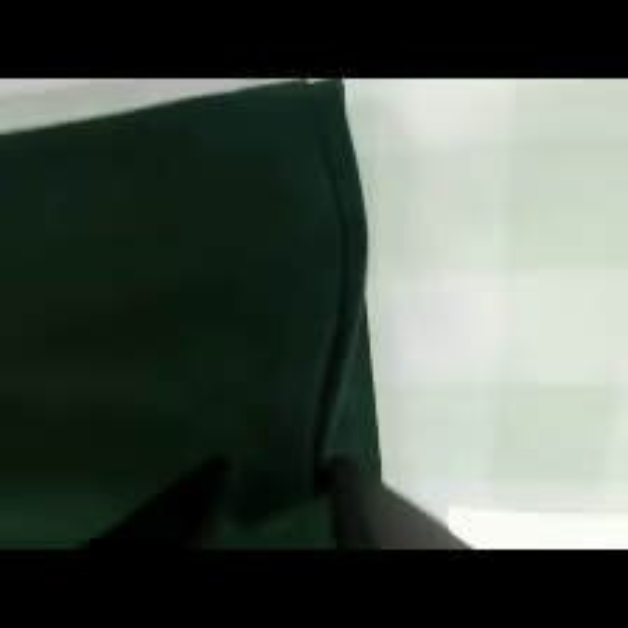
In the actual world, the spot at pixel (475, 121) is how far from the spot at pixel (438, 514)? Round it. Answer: Around 15 cm
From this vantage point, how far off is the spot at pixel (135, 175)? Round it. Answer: Around 20 cm
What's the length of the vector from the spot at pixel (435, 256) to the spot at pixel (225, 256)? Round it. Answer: Around 7 cm
